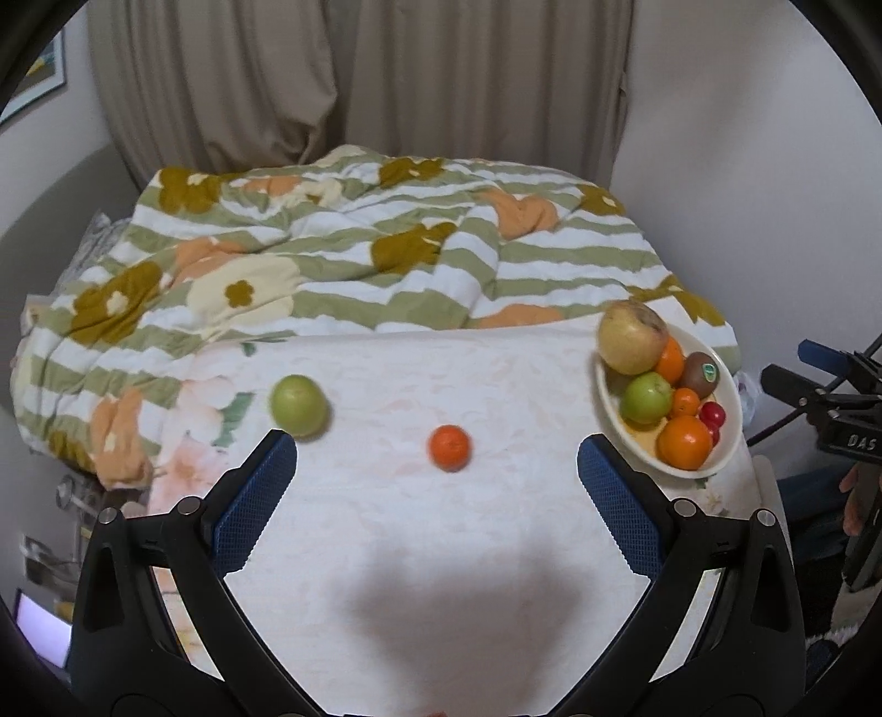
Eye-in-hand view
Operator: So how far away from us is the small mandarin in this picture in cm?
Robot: approx. 25.8 cm
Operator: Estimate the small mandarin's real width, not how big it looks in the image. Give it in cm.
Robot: approx. 3.7 cm
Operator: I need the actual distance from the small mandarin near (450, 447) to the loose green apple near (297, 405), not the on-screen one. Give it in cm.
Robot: approx. 12.9 cm
